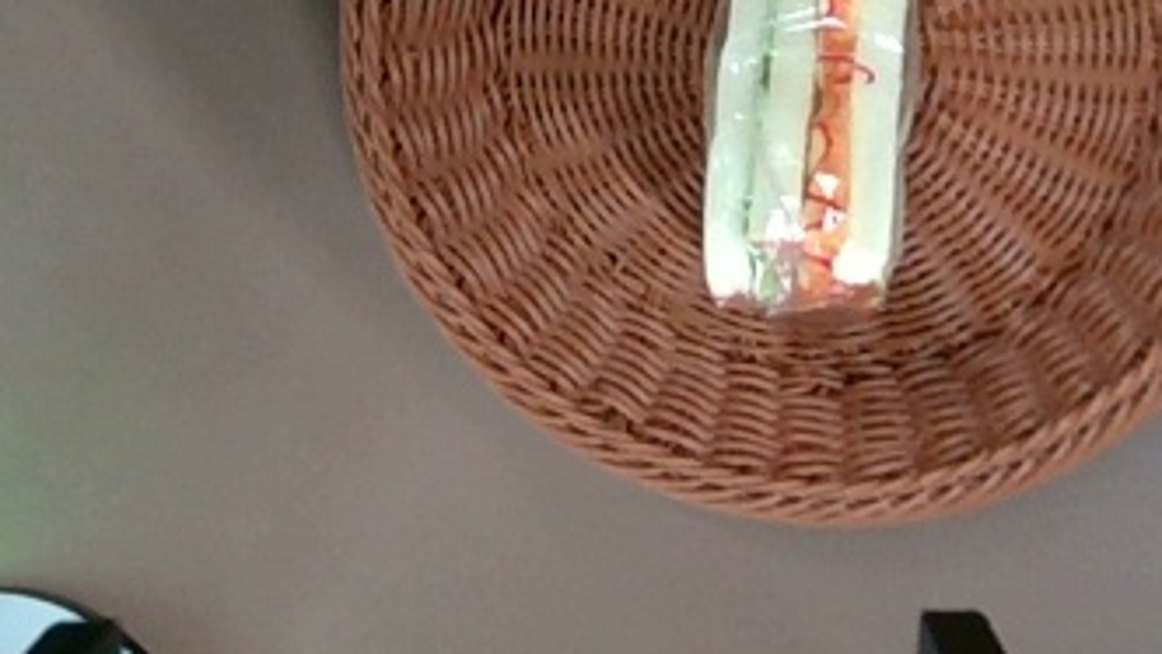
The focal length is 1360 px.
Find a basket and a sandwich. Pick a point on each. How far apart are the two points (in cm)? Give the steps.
Basket: pixel (1104, 29), depth ≈ 42.4 cm
Sandwich: pixel (810, 82), depth ≈ 36.4 cm
Gap in the image plane ≈ 9.9 cm
Depth gap = 42.4 - 36.4 = 6.0 cm
Straight-line distance = sqrt(gap in the image plane^2 + depth gap^2) = sqrt(9.9^2 + 6.0^2) = 11.6 cm
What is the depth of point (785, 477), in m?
0.44
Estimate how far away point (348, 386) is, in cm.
51.5
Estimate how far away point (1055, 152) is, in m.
0.43
